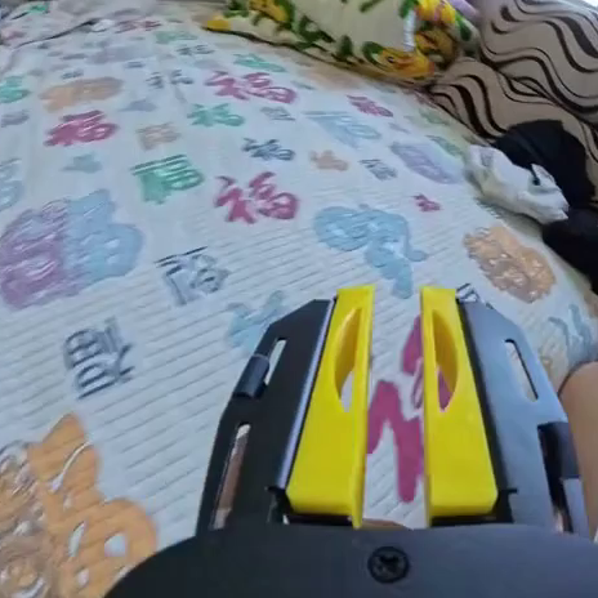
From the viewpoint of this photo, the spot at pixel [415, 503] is 30.3 centimeters away.
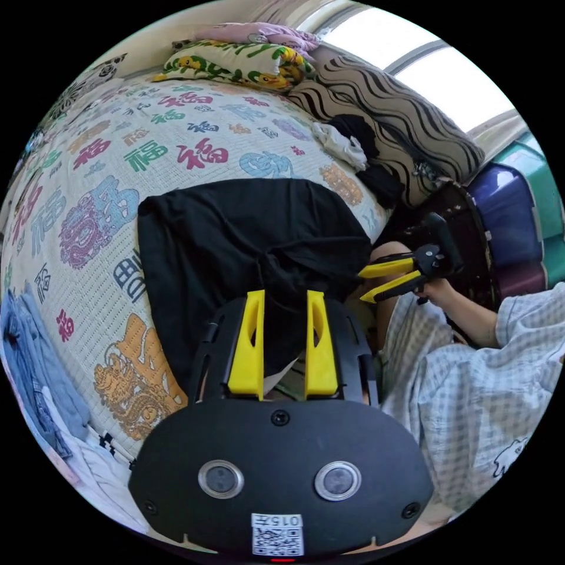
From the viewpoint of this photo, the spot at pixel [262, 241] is 28.7 centimeters away.
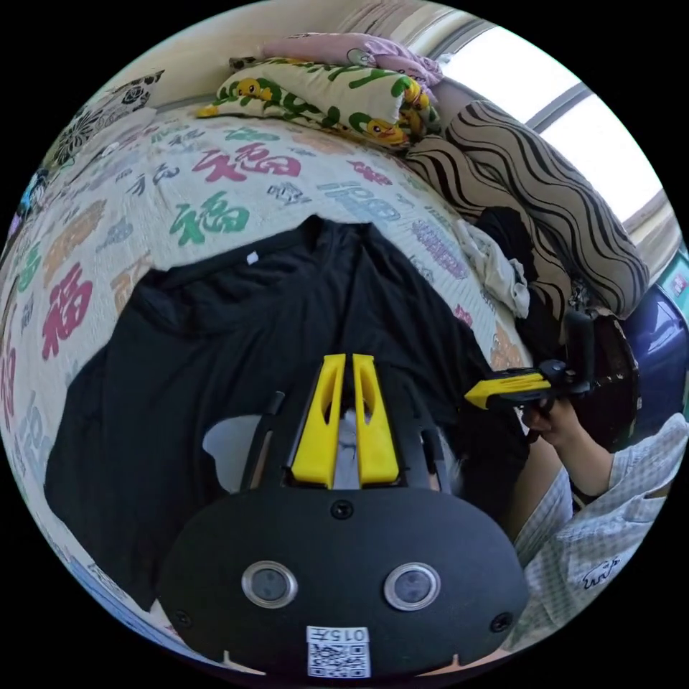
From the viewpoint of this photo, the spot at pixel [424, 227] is 45.1 centimeters away.
